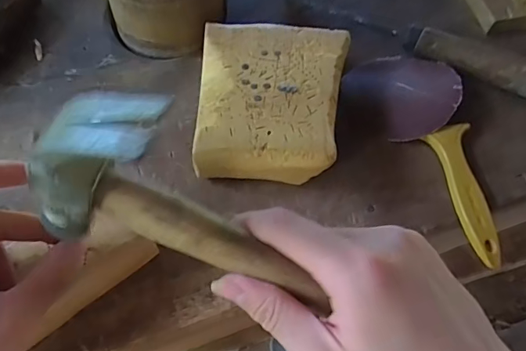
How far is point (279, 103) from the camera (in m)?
0.33
